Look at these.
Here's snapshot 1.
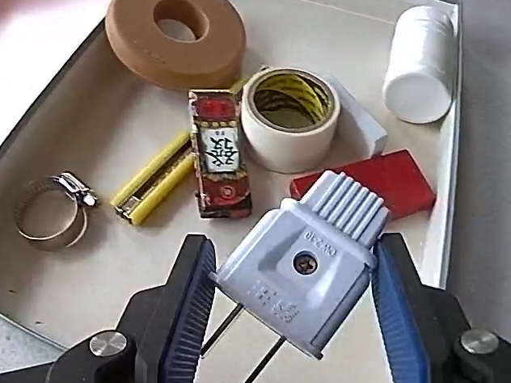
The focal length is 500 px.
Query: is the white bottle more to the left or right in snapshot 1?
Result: right
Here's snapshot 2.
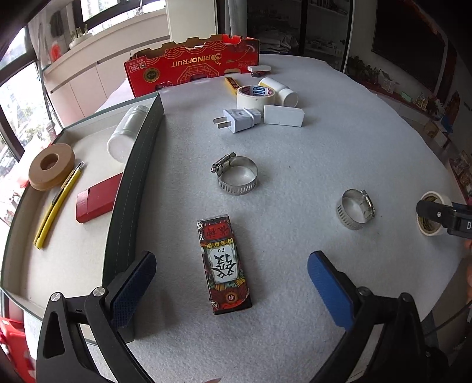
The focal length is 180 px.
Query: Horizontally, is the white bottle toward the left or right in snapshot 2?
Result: left
